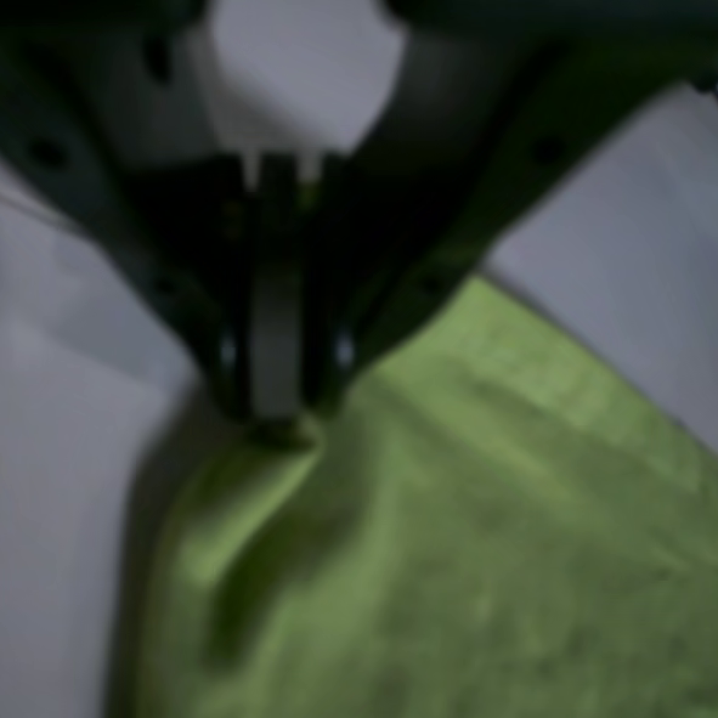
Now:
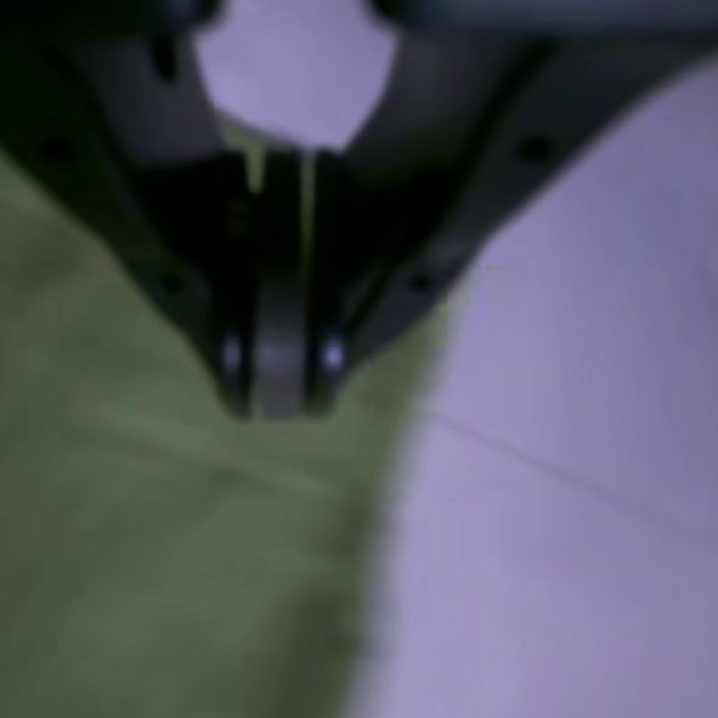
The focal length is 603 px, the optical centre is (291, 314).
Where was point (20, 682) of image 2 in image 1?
out of view
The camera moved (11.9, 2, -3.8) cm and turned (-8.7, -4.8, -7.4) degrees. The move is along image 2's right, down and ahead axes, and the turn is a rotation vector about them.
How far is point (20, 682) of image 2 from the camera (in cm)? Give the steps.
Same point in image 1: out of view, so can't triangulate
Depth by eye ≈ 14.2 cm
